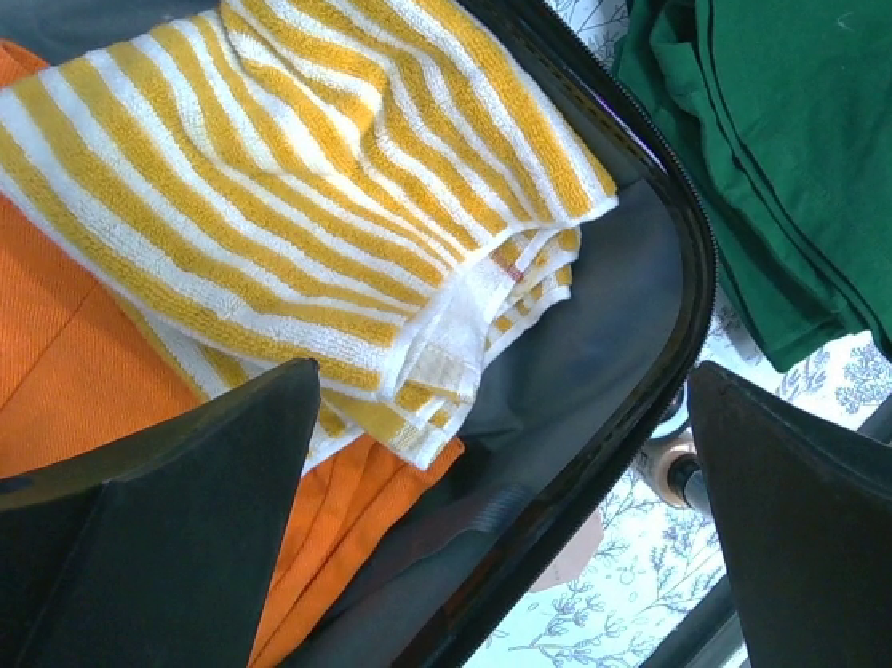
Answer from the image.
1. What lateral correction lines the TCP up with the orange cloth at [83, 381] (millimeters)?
left: 169mm
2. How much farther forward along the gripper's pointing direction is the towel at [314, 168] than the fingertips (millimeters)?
108mm
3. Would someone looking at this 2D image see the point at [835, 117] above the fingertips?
yes
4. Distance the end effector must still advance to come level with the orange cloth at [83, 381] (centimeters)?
5.0cm
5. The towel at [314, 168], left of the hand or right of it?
left
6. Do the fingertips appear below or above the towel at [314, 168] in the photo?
below
